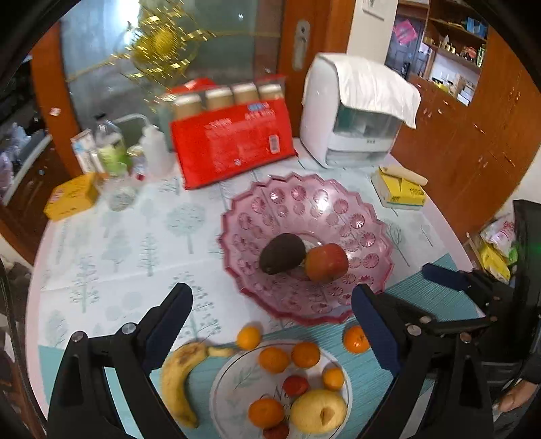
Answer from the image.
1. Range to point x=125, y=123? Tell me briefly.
The depth is 37.3 cm.
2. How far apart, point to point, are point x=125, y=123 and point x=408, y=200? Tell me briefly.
About 72.7 cm, straight-line.
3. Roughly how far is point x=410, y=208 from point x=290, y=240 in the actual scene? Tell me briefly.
Approximately 37.7 cm.
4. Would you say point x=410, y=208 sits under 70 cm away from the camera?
yes
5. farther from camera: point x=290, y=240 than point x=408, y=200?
no
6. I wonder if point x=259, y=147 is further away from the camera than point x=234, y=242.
yes
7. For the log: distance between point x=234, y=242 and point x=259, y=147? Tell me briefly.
About 24.9 cm.
